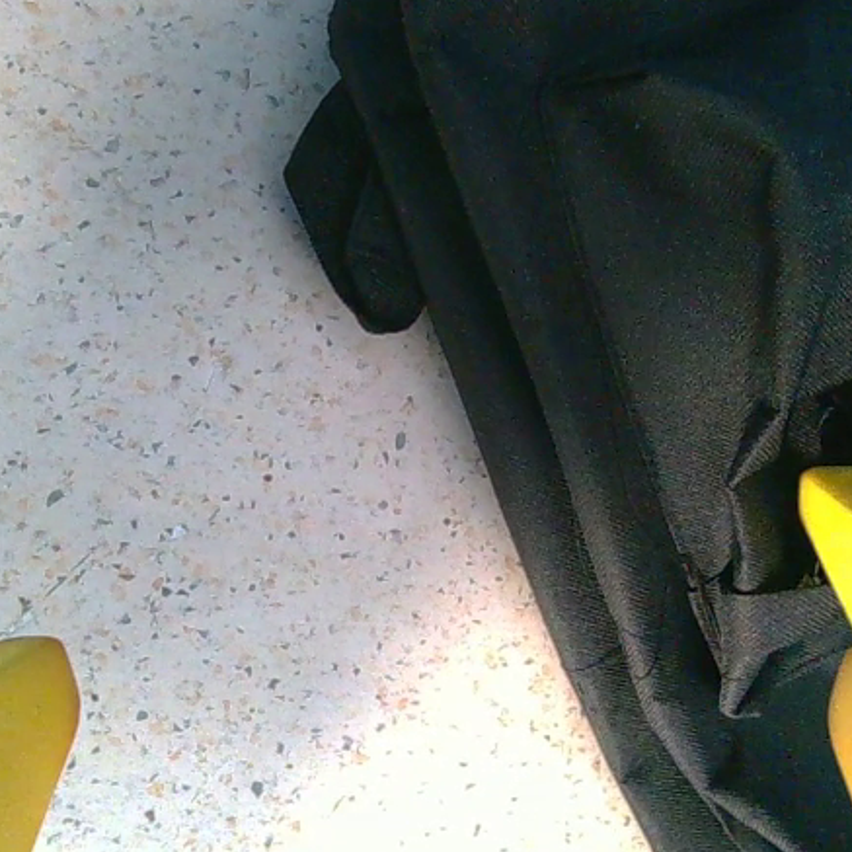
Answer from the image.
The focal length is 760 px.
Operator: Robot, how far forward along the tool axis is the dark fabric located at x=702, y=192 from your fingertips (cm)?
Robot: About 10.5cm.
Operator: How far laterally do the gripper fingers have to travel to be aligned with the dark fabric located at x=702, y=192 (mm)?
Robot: From here, 55mm to the right.
